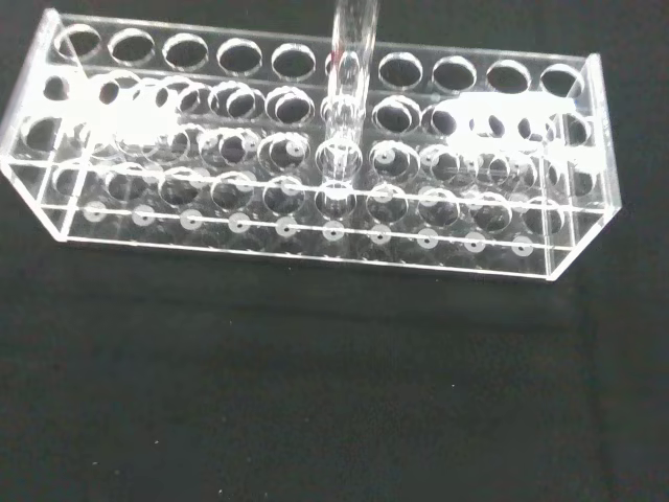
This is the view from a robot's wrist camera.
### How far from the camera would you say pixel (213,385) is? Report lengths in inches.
I'd say 11.4in.

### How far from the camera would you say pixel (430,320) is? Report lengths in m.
0.308m.

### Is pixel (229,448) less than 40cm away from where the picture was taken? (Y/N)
Y

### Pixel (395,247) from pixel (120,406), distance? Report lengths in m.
Roughly 0.148m in a straight line.

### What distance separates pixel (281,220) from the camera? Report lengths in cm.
Pixel (281,220) sits about 31.7cm away.

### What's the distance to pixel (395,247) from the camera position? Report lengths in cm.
Roughly 32.1cm from the viewpoint.

